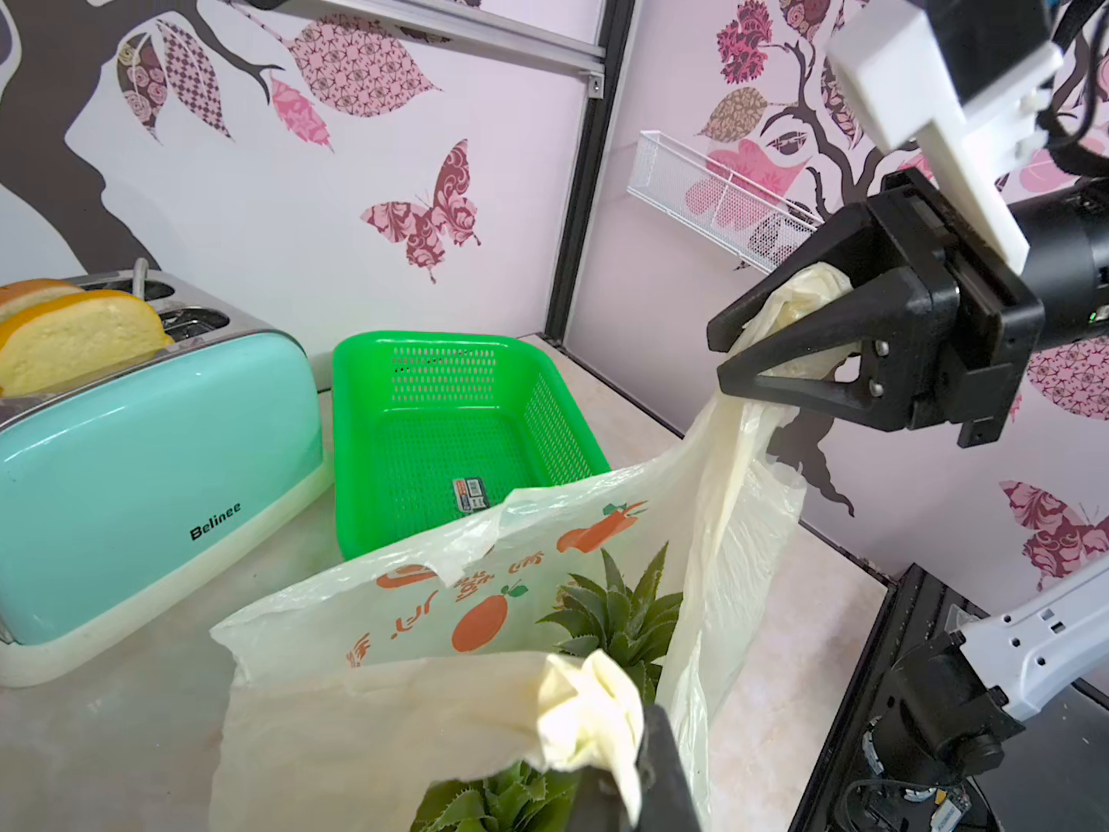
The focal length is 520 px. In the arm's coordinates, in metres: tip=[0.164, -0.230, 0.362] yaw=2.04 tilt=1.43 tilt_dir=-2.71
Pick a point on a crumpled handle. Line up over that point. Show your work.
Crumpled handle: at (590, 708)
Spot straight below the gripper: (624, 740)
Offset right in the picture ≈ -0.010 m
Offset up in the picture ≈ -0.006 m, after correcting for the viewing angle (in raw pixels, the point is above the landing spot)
Picture right, in the arm's axes = (cos(yaw), sin(yaw)) = (cos(2.04), sin(2.04)) = (-0.452, 0.892)
Picture up, in the arm's axes = (-sin(yaw), cos(yaw)) = (-0.892, -0.452)
Move = offset right · picture right + offset up · picture up = -0.010 · (-0.452, 0.892) + (-0.006) · (-0.892, -0.452) = (0.010, -0.006) m
New position = tip + move = (0.164, -0.230) + (0.010, -0.006) = (0.174, -0.236) m
Distance to move = √(0.010² + (-0.006)²) = 0.012 m
Lined up before the move (within 0.02 m)? 0.012 < 0.02, so yes
